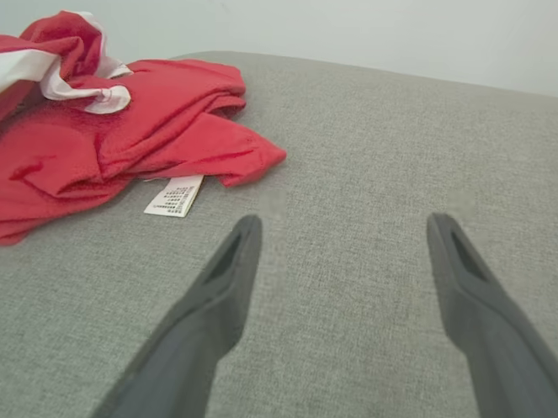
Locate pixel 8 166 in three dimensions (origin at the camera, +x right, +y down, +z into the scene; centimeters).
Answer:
(-15.0, -2.3, 24.8)

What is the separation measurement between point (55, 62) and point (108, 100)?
0.037 meters

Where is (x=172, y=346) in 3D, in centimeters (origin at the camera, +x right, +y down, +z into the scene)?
(-1.8, 2.4, 7.4)

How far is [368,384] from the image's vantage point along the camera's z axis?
170 millimetres

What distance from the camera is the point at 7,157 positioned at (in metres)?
0.251

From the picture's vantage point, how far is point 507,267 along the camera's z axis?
20.3cm

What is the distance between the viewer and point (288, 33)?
2.052 feet

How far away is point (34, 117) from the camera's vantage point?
10.69 inches

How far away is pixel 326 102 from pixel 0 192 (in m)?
0.244

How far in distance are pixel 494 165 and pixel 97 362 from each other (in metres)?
0.267

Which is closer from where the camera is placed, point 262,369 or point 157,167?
point 262,369

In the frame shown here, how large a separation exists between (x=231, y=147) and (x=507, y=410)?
228 millimetres

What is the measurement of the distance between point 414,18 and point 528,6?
0.492 feet

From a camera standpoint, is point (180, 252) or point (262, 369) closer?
point (262, 369)

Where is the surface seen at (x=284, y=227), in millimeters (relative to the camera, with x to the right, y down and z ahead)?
(4, 11, 238)

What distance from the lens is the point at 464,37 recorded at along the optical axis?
54.1cm

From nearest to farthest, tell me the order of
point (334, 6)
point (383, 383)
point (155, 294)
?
point (383, 383) < point (155, 294) < point (334, 6)

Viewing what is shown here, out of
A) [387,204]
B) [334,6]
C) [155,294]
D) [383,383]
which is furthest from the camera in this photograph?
[334,6]

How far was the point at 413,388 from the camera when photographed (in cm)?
16.6

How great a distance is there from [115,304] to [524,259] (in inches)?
8.47

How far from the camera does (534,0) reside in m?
0.488

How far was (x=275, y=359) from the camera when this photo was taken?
0.599 feet

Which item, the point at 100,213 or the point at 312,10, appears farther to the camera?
the point at 312,10
